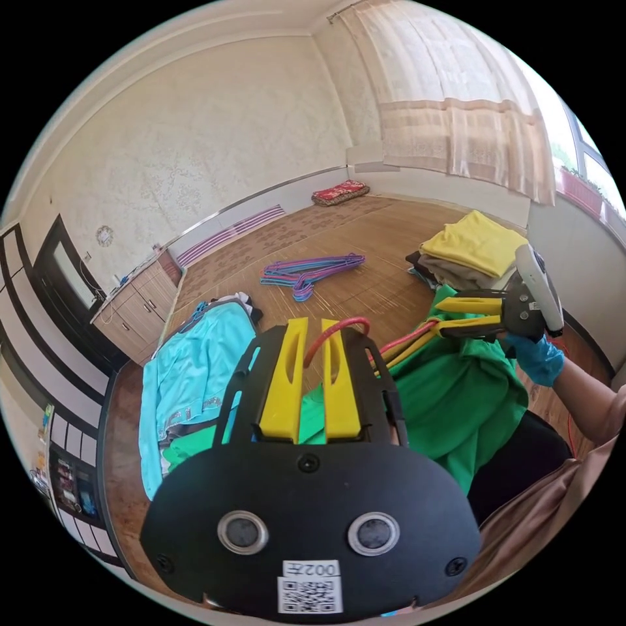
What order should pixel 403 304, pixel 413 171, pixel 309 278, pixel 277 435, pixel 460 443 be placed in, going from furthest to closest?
1. pixel 413 171
2. pixel 309 278
3. pixel 403 304
4. pixel 460 443
5. pixel 277 435

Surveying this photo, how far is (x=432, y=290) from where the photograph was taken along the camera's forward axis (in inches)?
23.52

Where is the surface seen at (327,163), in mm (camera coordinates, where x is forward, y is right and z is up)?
(1946, 151, 2062)

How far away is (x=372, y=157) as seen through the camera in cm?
164.5

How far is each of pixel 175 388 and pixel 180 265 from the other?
6.415 ft

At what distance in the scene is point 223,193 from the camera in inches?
66.12

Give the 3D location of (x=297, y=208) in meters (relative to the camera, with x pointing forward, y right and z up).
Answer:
(2.153, -0.235, 1.419)

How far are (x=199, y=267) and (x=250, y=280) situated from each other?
3.720 ft

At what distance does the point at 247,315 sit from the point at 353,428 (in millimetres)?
707

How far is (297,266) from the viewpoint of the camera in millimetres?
886

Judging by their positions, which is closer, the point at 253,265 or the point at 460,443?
the point at 460,443

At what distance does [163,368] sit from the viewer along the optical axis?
2.109 feet

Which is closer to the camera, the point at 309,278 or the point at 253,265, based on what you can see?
the point at 309,278

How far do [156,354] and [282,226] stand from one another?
64.45 inches

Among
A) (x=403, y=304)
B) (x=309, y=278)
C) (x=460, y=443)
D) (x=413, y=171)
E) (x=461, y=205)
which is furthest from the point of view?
(x=413, y=171)

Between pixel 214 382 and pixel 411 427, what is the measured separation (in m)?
0.59

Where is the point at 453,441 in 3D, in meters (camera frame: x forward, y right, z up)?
(0.231, 0.249, -0.222)

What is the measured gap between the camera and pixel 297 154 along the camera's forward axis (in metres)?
1.75

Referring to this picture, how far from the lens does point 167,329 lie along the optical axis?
1.01 metres

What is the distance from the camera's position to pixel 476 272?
0.36 m

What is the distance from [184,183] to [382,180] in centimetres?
226.9

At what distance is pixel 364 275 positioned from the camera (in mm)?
786

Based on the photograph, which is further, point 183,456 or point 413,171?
point 413,171
